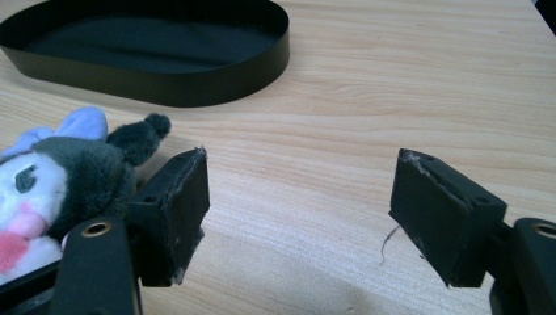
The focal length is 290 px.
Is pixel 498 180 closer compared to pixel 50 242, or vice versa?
pixel 50 242

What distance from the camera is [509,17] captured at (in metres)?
0.296

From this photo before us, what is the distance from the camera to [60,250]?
10.5 centimetres

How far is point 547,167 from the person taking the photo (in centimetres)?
16.1

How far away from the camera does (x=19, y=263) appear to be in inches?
3.66

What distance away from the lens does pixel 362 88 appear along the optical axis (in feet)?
0.733

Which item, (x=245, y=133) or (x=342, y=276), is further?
(x=245, y=133)

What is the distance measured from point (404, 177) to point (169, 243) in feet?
0.234

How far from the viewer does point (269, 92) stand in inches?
8.92

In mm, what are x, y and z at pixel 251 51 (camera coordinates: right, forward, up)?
(-25, 270, 100)

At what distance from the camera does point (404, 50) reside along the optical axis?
262 mm

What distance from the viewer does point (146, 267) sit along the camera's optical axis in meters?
0.069

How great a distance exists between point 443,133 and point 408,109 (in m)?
0.030

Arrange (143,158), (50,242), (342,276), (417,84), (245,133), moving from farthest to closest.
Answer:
(417,84), (245,133), (143,158), (342,276), (50,242)

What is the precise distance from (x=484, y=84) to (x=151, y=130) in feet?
0.789

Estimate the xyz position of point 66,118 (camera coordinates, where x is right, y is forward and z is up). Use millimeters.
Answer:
(-108, 145, 20)

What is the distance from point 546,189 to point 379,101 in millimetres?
107

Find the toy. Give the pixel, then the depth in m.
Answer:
(58, 184), 0.110 m
